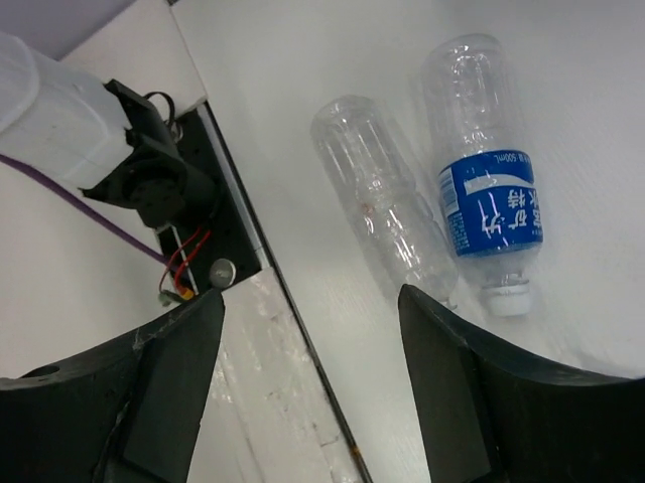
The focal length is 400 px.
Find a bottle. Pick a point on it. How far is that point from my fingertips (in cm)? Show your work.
Where the fingertips would meet: pixel (310, 296), depth ≈ 14.9 cm
Bottle: pixel (489, 195), depth ≈ 27.5 cm
Ahead = object depth − fingertip depth = 27.5 − 14.9 = 12.6 cm
Right of the fingertips ≈ 11.9 cm
Down from the fingertips ≈ -5.3 cm
Total distance = √(ahead² + right² + down²) = √(12.6² + 11.9² + (-5.3)²) = 18.1 cm
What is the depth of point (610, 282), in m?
0.294
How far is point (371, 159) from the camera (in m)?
0.332
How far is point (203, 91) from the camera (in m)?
0.448
